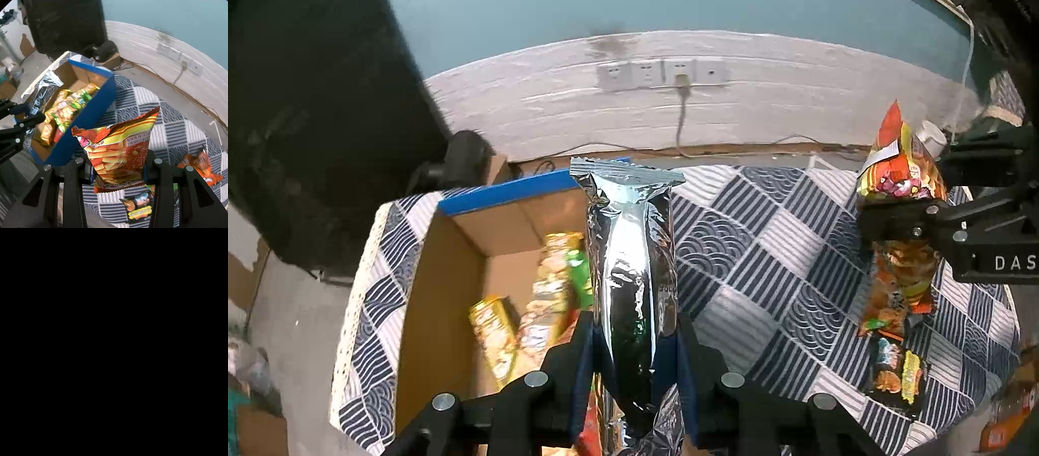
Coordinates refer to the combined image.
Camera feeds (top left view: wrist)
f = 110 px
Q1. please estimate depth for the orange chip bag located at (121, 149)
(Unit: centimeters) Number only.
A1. 7.3

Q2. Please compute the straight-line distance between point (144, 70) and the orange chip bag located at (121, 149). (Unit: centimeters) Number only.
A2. 95.8

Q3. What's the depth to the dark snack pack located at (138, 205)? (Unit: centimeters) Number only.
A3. 20.5

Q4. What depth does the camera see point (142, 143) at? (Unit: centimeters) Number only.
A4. 7.5

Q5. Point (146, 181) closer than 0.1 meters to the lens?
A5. Yes

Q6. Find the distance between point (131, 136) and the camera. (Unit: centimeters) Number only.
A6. 7.5

